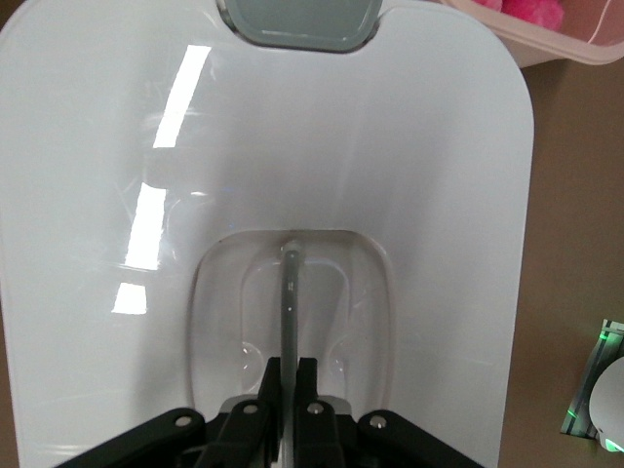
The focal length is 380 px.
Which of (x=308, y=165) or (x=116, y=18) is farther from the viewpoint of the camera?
(x=308, y=165)

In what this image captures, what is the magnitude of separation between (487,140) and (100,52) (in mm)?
167

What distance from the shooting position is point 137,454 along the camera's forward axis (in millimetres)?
95

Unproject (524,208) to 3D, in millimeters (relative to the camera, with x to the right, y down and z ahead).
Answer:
(104, -15, 187)

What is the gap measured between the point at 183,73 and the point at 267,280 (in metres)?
0.10

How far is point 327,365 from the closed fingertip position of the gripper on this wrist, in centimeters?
4.2

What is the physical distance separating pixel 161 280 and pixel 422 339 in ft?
0.44

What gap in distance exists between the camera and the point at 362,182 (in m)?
0.18

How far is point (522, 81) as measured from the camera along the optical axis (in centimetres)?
17.4

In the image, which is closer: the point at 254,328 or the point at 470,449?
the point at 254,328

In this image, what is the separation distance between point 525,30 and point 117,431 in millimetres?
400

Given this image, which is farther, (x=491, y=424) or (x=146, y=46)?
(x=491, y=424)

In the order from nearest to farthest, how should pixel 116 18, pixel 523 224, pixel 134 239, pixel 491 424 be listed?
pixel 116 18, pixel 134 239, pixel 523 224, pixel 491 424

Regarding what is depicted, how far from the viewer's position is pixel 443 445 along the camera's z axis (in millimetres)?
99

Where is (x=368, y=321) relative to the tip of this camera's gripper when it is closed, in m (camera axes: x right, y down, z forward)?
(0.038, -0.018, 0.036)

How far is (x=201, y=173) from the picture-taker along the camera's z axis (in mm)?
162

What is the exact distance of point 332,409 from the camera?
0.12 metres

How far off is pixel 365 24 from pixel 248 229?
101 millimetres

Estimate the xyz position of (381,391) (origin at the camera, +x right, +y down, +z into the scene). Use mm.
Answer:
(36, 83, 204)

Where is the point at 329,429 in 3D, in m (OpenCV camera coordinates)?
(0.004, 0.054, 0.105)

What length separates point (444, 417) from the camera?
20.9 cm

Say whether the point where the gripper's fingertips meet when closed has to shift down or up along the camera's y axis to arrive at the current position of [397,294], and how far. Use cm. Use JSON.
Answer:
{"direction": "up", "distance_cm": 3.3}

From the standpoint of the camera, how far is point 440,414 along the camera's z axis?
209mm

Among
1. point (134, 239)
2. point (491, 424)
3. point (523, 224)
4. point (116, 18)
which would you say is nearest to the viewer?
point (116, 18)

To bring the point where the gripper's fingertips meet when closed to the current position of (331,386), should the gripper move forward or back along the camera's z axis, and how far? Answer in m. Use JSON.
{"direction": "forward", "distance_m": 0.039}

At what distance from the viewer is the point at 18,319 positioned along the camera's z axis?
0.15 meters

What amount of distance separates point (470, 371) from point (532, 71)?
16.78 inches
